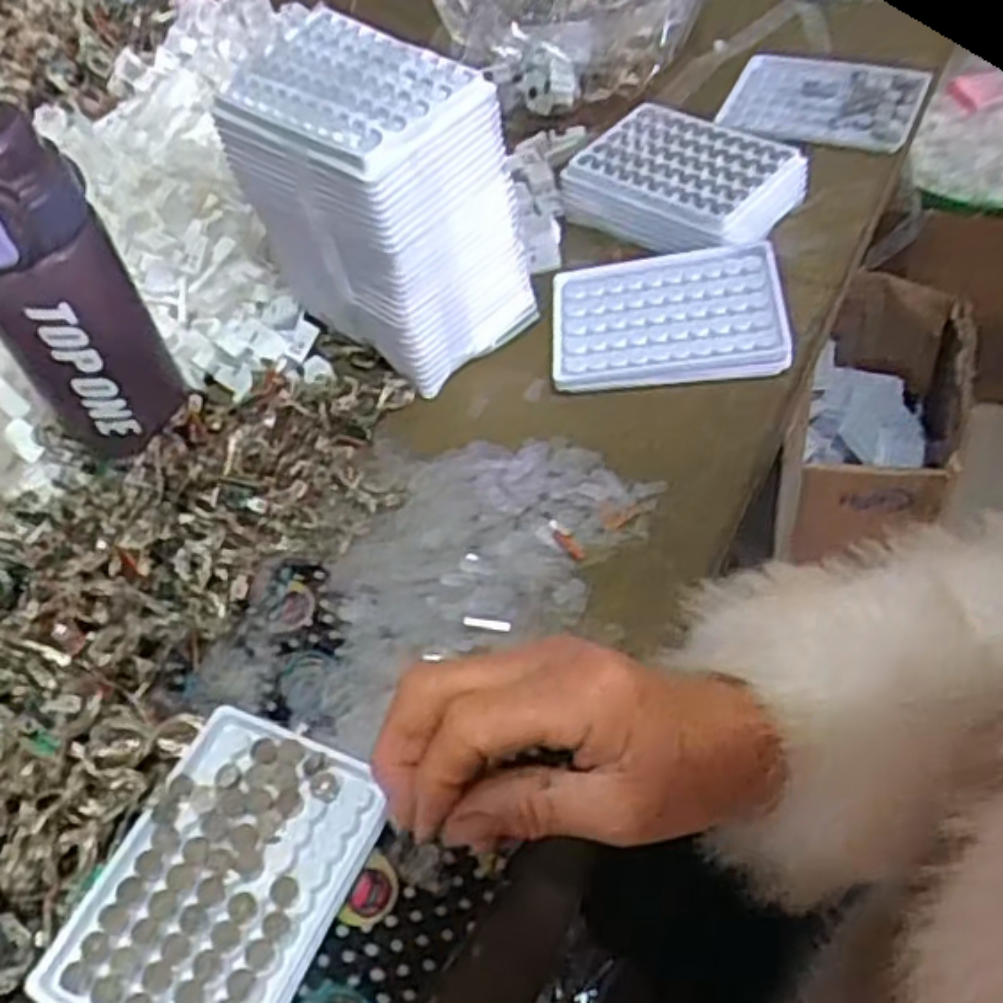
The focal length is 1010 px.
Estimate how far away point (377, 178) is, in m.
0.52
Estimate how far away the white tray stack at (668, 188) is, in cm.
64.1
